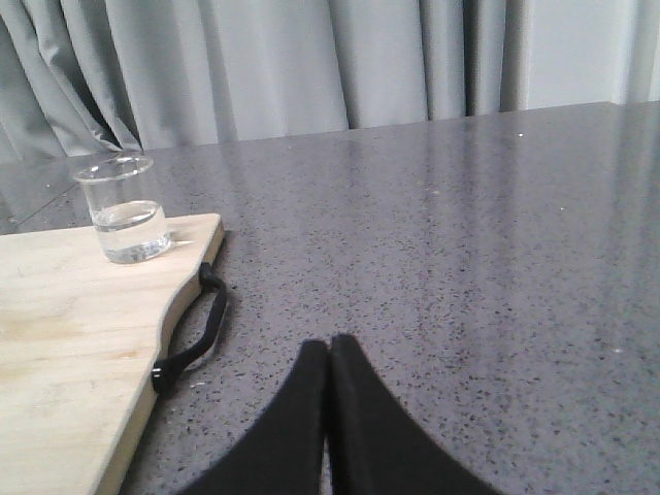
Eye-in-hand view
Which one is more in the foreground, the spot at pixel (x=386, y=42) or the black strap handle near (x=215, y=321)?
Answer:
The black strap handle near (x=215, y=321)
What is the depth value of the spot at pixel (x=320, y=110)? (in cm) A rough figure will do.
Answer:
Approximately 70 cm
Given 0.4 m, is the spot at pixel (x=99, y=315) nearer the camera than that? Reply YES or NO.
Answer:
YES
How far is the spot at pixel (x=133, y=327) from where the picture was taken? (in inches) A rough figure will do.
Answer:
Approximately 10 in
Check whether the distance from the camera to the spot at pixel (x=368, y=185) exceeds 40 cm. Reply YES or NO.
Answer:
YES
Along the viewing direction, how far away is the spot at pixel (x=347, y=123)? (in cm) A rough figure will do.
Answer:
Approximately 71 cm
